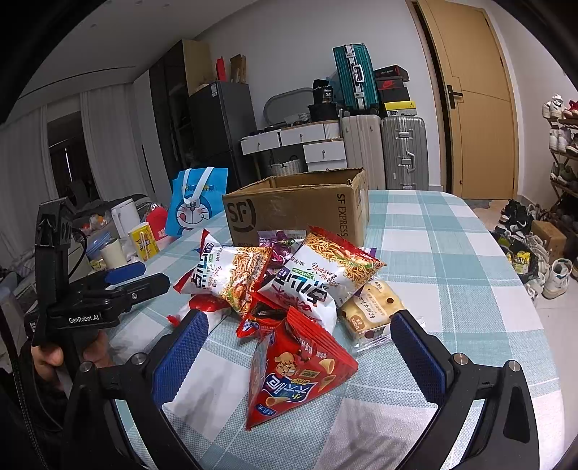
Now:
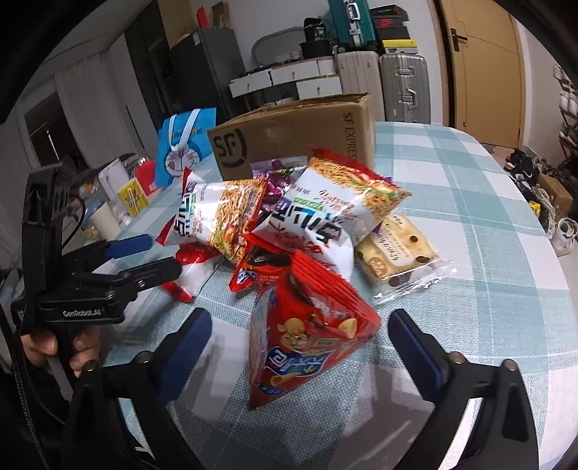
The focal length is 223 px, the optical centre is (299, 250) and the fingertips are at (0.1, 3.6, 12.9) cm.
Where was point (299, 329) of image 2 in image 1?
[290, 361]
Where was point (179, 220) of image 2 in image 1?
[197, 274]
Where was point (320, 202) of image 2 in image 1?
[312, 272]
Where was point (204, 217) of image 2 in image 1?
[218, 274]
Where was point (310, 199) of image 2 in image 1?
[304, 269]
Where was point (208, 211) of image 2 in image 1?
[222, 270]
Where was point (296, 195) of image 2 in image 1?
[294, 265]
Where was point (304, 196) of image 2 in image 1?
[300, 267]
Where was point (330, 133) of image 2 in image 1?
[325, 210]
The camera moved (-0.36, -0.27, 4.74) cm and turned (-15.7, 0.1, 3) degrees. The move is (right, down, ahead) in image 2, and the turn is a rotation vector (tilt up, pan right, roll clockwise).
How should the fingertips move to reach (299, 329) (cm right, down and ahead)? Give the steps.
Same point in image 1: (290, 361)
Lens distortion: too large to triangulate
Depth ≈ 9.7 cm
Right of the camera ≈ 0.0 cm
Down from the camera ≈ 3.6 cm
From the fingertips = (right, down, depth) - fingertips = (0.0, 3.6, 9.7) - (0.1, 3.6, 12.9) = (-0.1, 0.0, -3.2) cm
Between the fingers? maybe
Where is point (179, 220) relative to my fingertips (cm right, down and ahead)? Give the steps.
Same point in image 1: (197, 274)
Lens distortion: too large to triangulate
Depth ≈ 19.9 cm
Right of the camera ≈ -12.1 cm
Down from the camera ≈ -3.0 cm
From the fingertips = (right, down, depth) - fingertips = (-12.1, -3.0, 19.9) - (0.1, 3.6, 12.9) = (-12.2, -6.6, 7.0) cm
Between the fingers? no
